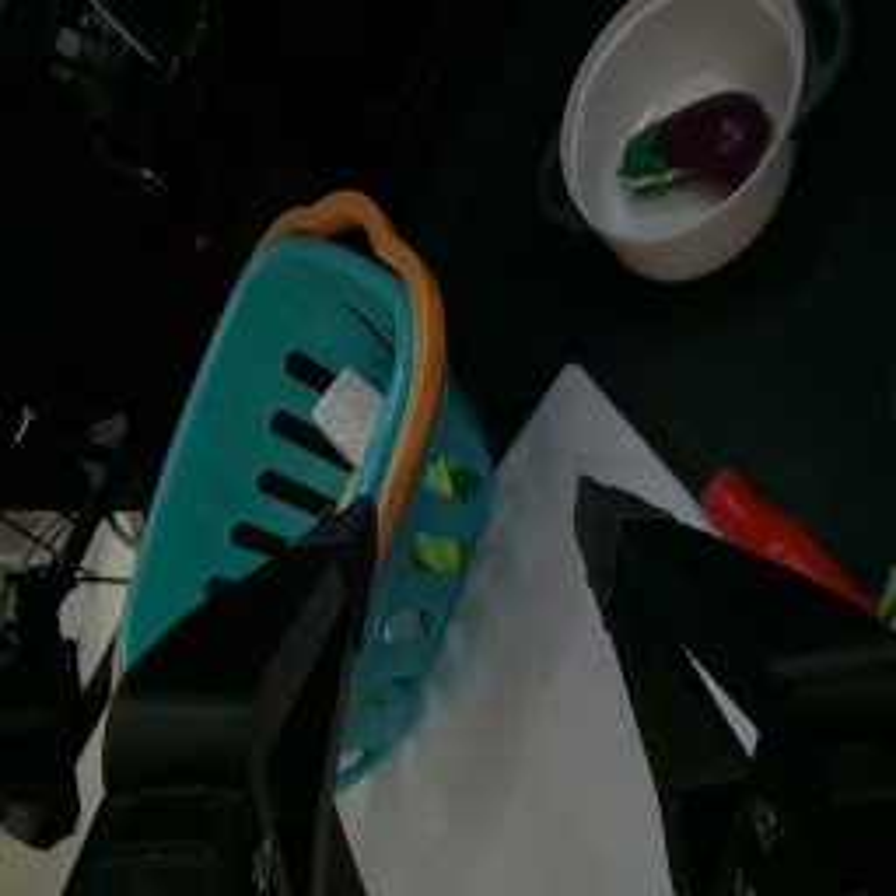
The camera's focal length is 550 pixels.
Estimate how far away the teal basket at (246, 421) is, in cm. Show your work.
True span ≈ 17.9 cm
Edge pixels: (181, 424), (473, 534)
Apparent span = √((473 − 181)² + (534 − 424)²) = 312 px
Distance = focal length × true span ÷ apparent span = 550 × 17.9 ÷ 312 = 31.6 cm
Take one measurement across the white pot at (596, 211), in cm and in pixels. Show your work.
True span ≈ 11.4 cm
Edge pixels: (581, 65), (791, 160)
Apparent span = √((791 − 581)² + (160 − 65)²) = 230 px
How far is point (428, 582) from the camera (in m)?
0.295
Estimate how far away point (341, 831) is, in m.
0.362
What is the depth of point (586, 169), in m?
0.304
